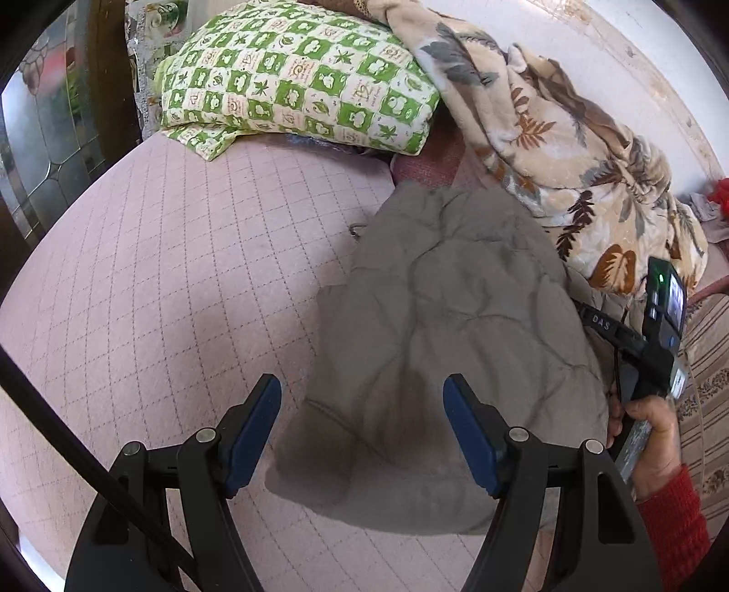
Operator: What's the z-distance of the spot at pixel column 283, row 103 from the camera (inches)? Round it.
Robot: Its depth is about 12 in.
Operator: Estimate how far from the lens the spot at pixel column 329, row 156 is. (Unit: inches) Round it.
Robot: Its depth is about 16 in.
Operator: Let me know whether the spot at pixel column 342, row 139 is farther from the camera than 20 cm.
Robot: Yes.
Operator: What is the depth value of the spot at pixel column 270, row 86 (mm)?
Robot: Approximately 279 mm.
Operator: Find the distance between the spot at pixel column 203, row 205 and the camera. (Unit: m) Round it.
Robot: 0.31 m or so.
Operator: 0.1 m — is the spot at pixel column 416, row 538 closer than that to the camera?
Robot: No.
